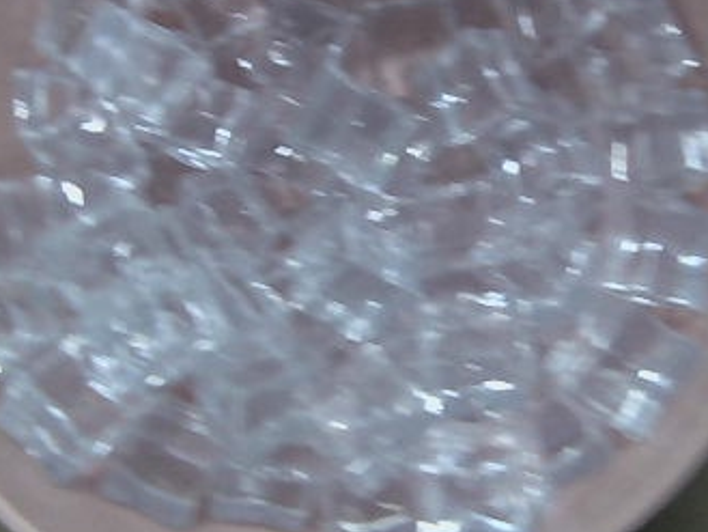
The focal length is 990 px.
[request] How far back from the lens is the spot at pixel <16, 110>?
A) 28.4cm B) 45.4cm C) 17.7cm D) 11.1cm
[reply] A)
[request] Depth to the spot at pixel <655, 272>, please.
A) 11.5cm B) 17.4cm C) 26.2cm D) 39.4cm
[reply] C)
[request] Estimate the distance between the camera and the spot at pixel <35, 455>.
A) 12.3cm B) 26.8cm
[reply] B)
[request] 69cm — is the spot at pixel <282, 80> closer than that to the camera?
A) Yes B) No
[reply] A)
